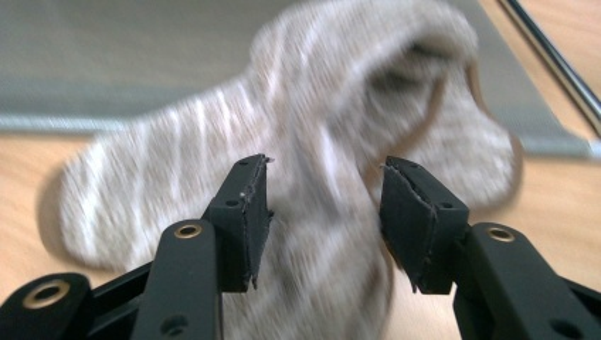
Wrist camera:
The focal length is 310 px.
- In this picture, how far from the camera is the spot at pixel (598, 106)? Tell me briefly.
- 21.1 cm from the camera.
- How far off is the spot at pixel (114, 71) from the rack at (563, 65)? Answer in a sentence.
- That's roughly 32.3 cm.
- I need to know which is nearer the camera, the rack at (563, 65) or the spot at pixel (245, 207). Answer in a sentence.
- The spot at pixel (245, 207) is closest.
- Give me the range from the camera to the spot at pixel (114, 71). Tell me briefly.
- 18.8 cm from the camera.
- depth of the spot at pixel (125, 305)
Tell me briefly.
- 6.2 cm, roughly.
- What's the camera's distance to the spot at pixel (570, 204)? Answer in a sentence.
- The spot at pixel (570, 204) sits about 16.3 cm away.
